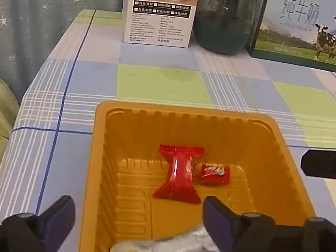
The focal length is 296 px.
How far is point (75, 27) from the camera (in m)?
0.607
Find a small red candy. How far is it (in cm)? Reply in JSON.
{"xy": [215, 174], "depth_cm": 33.1}
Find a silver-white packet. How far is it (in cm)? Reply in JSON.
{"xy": [167, 251], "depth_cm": 23.9}
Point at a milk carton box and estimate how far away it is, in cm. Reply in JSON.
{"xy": [305, 18], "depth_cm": 52.8}
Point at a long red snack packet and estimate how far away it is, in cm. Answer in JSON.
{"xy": [179, 174], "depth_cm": 30.8}
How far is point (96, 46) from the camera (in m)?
0.548
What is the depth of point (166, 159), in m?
0.329
